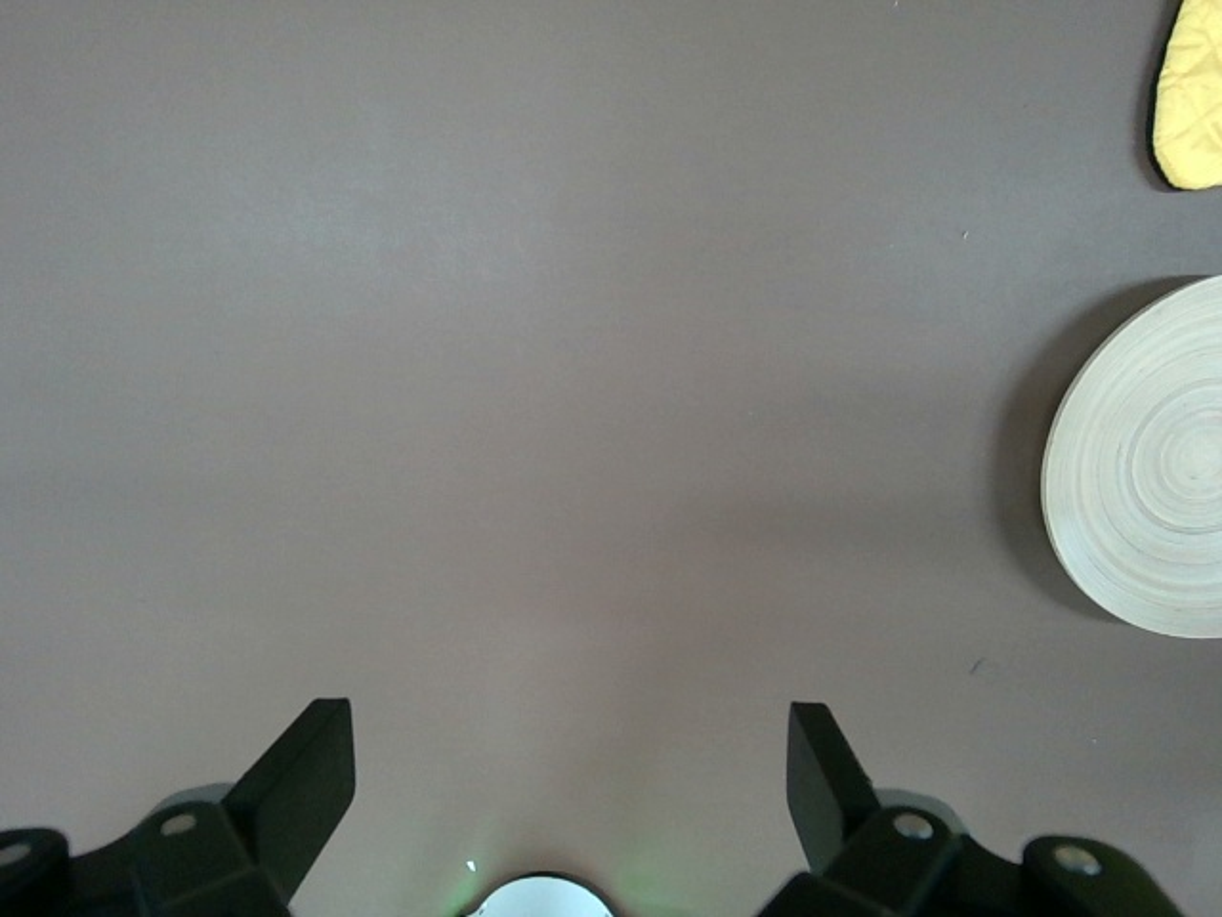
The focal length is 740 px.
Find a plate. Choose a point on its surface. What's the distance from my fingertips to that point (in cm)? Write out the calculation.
Where the fingertips would meet: at (570, 746), depth ≈ 16.4 cm
Plate: at (1135, 440), depth ≈ 60.3 cm
Ahead = object depth − fingertip depth = 60.3 − 16.4 = 43.9 cm
Right of the fingertips ≈ 43.6 cm
Down from the fingertips ≈ -8.4 cm
Straight-line distance = √(ahead² + right² + down²) = √(43.9² + 43.6² + (-8.4)²) = 62.4 cm
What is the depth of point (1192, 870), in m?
0.711
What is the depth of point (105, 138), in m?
0.588
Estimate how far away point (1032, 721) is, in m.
0.681
